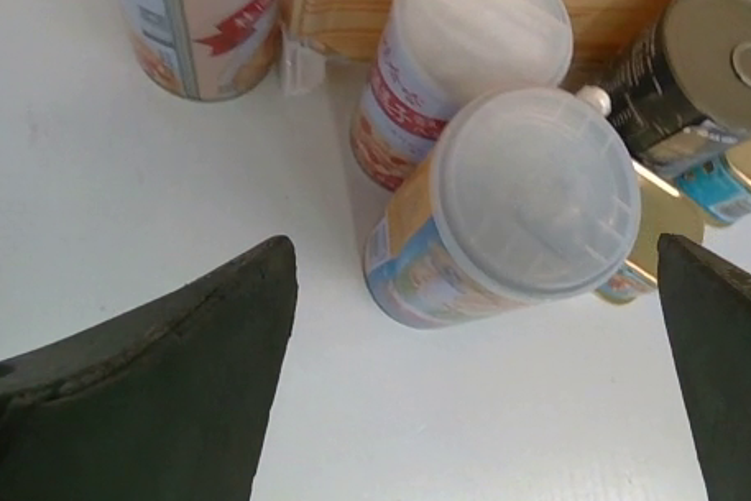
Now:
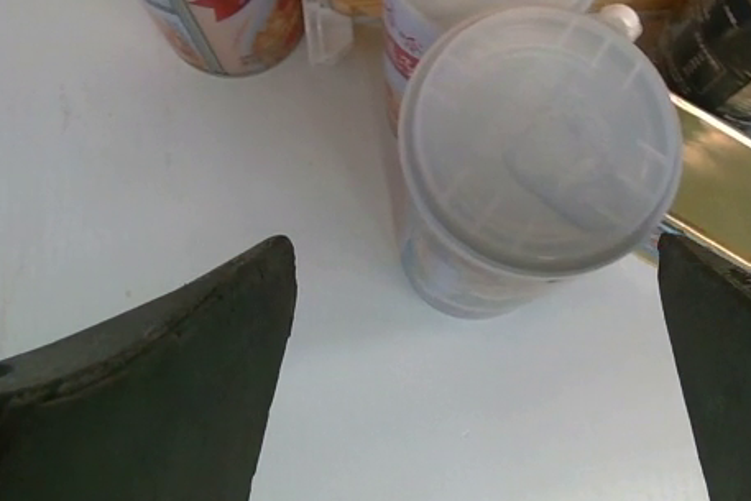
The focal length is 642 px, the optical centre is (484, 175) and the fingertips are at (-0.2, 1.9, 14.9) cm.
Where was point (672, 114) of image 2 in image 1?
[633, 175]
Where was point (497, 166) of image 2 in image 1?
[507, 212]
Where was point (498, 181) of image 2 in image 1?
[508, 223]
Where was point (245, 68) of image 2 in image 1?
[220, 95]
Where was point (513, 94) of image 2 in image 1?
[521, 155]
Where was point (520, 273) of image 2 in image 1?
[519, 296]
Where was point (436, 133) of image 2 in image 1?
[465, 185]
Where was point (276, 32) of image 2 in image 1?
[255, 64]
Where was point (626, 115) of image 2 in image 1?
[602, 175]
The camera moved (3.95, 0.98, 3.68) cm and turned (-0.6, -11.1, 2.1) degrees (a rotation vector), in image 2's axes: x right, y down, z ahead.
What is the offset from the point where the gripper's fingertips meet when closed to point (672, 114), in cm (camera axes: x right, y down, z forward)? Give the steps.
In image 1: (633, 175)
Lens distortion: small
With the camera's turn undone = (633, 175) rotated by (0.6, 11.1, -2.1) degrees = (772, 160)
Parallax in x = 772 - 672 = 100 px
Pixels from centre = 772 - 484 = 288 px
Depth = (focal length · move right - pixels from centre · move ahead) / parallax = (642 · 3.95 - 288 · 3.68) / 100 = (2535.9 - 1059.84) / 100 = 1476.06 / 100 = 14.8 cm
Right of the camera = (x - centre x) · depth / focal length = (672 - 484) · 14.8 / 642 = 4.3 cm
Down from the camera = (y - centre y) · depth / focal length = (114 - 175) · 14.8 / 642 = -1.4 cm
From the fingertips = (right, down, depth) - fingertips = (4.3, -1.4, 14.8) - (-0.2, 1.9, 14.9) = (4.5, -3.3, -0.1) cm
Is that point where the fingertips would close? no
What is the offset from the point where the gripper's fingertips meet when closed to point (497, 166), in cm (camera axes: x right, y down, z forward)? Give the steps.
In image 1: (507, 212)
Lens distortion: small
With the camera's turn undone = (507, 212) rotated by (0.6, 11.1, -2.1) degrees = (635, 203)
Parallax in x = 635 - 497 = 138 px
Pixels from centre = 635 - 484 = 151 px
Depth = (focal length · move right - pixels from centre · move ahead) / parallax = (642 · 3.95 - 151 · 3.68) / 138 = (2535.9 - 555.68) / 138 = 1980.22 / 138 = 14.3 cm
Right of the camera = (x - centre x) · depth / focal length = (497 - 484) · 14.3 / 642 = 0.3 cm
Down from the camera = (y - centre y) · depth / focal length = (166 - 175) · 14.3 / 642 = -0.2 cm
From the fingertips = (right, down, depth) - fingertips = (0.3, -0.2, 14.3) - (-0.2, 1.9, 14.9) = (0.5, -2.1, -0.6) cm
Is that point where the fingertips would close? maybe
